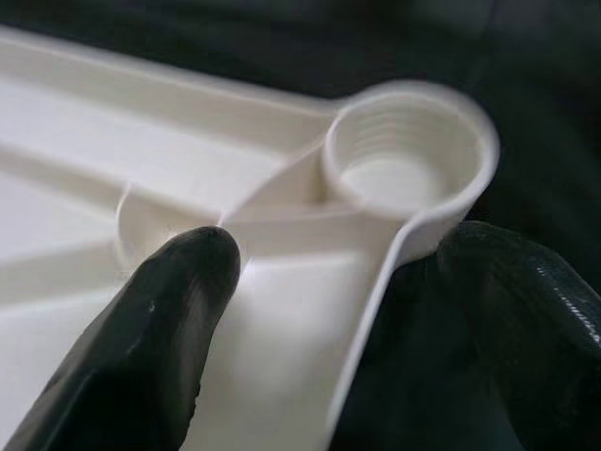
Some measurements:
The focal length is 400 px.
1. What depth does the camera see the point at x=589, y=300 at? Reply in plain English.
Around 0.06 m.
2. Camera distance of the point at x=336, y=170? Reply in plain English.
Close to 0.13 m.
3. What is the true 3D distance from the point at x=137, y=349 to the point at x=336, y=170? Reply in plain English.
I get 0.09 m.
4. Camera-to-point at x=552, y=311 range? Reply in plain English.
I'd estimate 0.06 m.
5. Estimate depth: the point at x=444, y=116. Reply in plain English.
I'd say 0.14 m.
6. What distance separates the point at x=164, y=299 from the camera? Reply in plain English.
It's roughly 0.06 m from the lens.
